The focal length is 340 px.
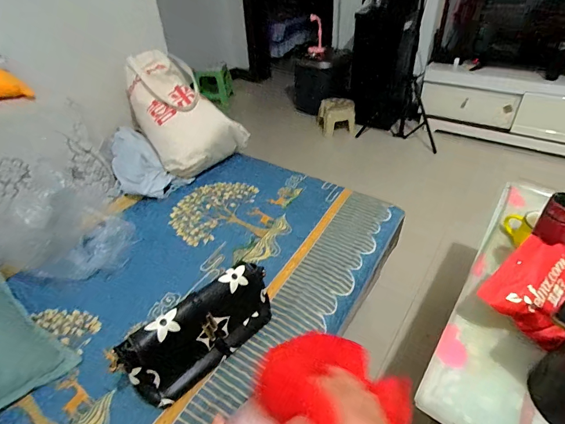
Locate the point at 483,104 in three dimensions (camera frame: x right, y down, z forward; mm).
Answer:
(1301, -692, 2116)

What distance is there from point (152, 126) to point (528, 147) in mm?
2179

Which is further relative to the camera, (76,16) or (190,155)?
(190,155)

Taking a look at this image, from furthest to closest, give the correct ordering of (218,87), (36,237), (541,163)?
(218,87) → (541,163) → (36,237)

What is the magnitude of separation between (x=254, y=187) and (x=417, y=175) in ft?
5.145

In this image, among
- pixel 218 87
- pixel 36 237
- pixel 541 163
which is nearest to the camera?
pixel 36 237

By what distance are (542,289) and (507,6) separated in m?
2.131

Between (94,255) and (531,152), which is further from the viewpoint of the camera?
(531,152)

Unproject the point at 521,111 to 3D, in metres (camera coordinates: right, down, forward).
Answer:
(1.462, -0.612, 1.994)

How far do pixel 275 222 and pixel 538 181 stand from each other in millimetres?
1970

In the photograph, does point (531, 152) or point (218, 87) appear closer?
point (531, 152)

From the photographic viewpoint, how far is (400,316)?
123.0 centimetres

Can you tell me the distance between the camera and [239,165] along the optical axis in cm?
124.1

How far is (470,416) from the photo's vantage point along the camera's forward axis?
1.716 feet

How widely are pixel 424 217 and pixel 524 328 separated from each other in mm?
1853

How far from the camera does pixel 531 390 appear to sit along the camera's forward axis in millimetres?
529

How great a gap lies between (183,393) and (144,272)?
1.090 ft

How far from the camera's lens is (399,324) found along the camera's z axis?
1.203m

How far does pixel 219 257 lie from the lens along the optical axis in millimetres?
918

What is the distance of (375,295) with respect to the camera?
4.254 feet

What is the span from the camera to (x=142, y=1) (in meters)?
1.065

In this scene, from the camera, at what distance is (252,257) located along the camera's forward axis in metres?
0.905

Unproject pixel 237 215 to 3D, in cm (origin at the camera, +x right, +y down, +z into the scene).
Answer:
(-13.3, 0.8, 103.5)
